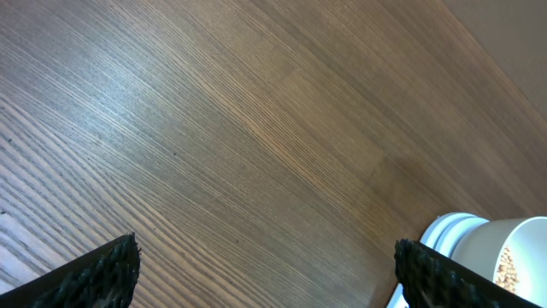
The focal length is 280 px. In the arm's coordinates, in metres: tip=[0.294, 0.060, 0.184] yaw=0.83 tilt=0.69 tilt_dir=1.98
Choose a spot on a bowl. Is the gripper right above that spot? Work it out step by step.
Bowl: at (525, 234)
Spot straight below the gripper: (211, 217)
Offset right in the image ~ 0.365 m
Offset up in the image ~ -0.021 m
Image right, in the arm's axes = (cos(yaw), sin(yaw)) = (cos(0.83), sin(0.83)) = (0.675, 0.738)
Image up, in the arm's axes = (-sin(yaw), cos(yaw)) = (-0.738, 0.675)
Move = offset right * image right + offset up * image up = 0.365 * (0.675, 0.738) + (-0.021) * (-0.738, 0.675) = (0.262, 0.255) m
New position = tip + move = (0.294, 0.060) + (0.262, 0.255) = (0.556, 0.315) m
Length of the move = sqrt(0.262**2 + 0.255**2) = 0.366 m
Lined up (within 0.02 m)? 0.366 >= 0.02, so no
